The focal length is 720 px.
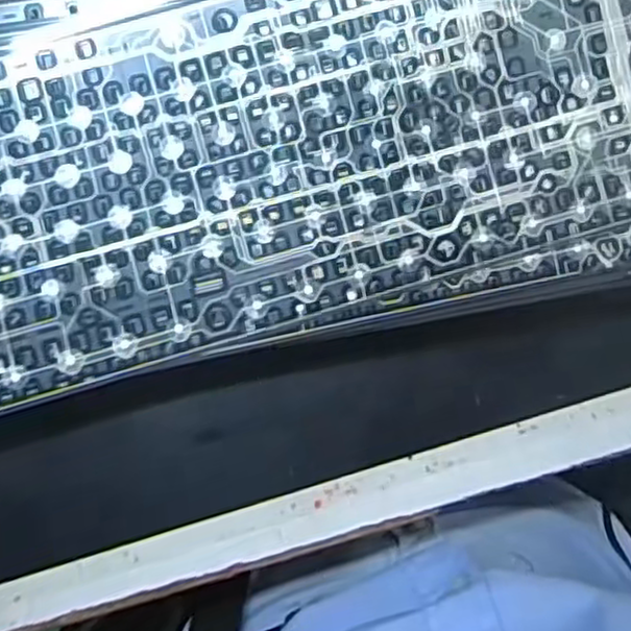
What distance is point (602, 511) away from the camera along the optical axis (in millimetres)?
494

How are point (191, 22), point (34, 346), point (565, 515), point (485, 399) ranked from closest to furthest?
point (191, 22)
point (34, 346)
point (485, 399)
point (565, 515)

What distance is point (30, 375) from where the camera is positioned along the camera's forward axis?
269 mm

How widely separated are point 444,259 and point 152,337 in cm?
10.8

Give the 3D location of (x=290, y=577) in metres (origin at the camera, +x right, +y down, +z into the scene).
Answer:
(-0.012, 0.142, 0.460)

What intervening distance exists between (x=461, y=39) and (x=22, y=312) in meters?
0.182

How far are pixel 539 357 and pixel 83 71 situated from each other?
22.1 cm

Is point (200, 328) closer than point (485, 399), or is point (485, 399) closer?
point (200, 328)

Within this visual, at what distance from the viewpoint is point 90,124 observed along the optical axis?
25.5 cm

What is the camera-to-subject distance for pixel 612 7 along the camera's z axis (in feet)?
0.775

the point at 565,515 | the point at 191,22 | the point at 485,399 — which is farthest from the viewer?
the point at 565,515

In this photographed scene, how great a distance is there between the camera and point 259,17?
0.241 m

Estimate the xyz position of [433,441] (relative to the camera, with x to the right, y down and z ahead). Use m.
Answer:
(0.051, 0.049, 0.322)

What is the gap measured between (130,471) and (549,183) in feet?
0.689

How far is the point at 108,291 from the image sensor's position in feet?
0.870

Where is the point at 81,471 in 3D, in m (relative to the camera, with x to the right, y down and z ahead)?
(-0.096, 0.059, 0.331)

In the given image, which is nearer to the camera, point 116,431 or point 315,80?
point 315,80

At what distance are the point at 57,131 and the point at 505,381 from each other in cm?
20.8

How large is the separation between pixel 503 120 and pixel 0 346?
0.194 m

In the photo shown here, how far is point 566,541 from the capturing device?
1.514 feet

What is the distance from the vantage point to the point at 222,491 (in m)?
0.328

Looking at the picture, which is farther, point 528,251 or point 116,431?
point 116,431

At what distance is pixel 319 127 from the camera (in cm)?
25.2
